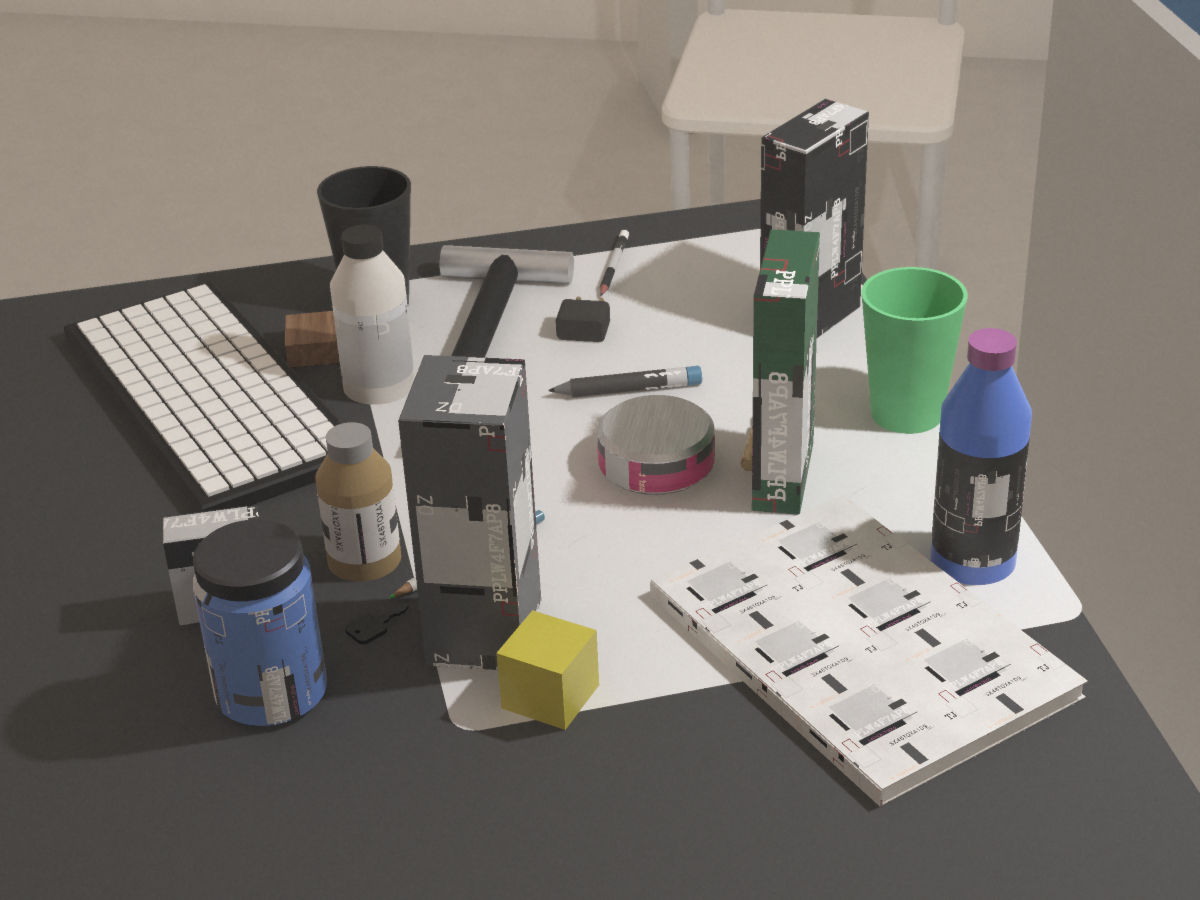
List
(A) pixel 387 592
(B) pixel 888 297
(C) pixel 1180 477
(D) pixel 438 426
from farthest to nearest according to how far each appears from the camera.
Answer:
(C) pixel 1180 477 → (B) pixel 888 297 → (A) pixel 387 592 → (D) pixel 438 426

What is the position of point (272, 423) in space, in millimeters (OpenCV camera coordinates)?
(-246, -20, 1495)

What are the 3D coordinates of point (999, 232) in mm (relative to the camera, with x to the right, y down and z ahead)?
(724, -394, 3613)

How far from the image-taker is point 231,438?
1.477 m

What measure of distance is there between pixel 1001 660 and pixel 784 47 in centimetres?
209.9

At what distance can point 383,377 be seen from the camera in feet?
4.995

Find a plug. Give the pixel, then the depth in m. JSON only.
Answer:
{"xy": [583, 320], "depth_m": 1.587}

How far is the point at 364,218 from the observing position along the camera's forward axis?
5.163 ft

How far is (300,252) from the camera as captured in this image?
11.963 feet

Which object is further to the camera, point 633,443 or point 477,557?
point 633,443

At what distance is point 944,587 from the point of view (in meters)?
1.306

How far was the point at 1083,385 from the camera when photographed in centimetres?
181.4

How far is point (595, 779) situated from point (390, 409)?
1.432 ft

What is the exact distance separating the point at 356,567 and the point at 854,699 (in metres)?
0.353

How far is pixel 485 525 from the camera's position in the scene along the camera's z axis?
3.967 ft

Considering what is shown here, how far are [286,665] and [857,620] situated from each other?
0.364 metres

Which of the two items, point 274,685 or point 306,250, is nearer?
point 274,685

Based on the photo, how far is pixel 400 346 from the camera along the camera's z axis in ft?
4.981

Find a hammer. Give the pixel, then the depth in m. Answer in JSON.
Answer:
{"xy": [498, 285], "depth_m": 1.630}
